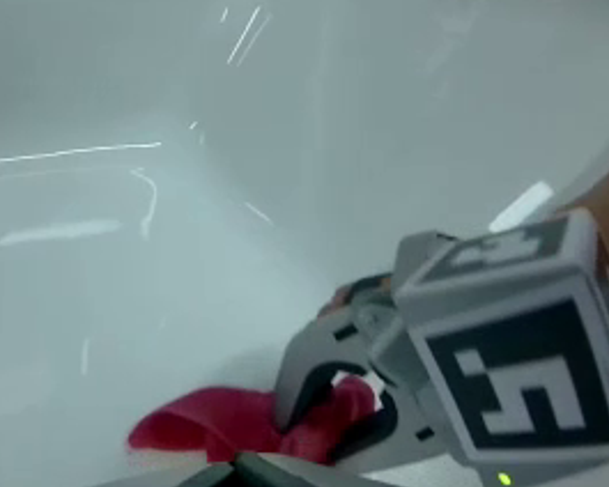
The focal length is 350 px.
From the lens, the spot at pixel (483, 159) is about 31.4cm away.
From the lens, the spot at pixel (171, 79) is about 34.8cm away.
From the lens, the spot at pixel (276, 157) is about 37.5cm away.
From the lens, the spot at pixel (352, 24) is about 35.3cm away.
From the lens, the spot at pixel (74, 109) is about 28.2cm away.
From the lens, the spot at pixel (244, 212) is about 37.0cm away.
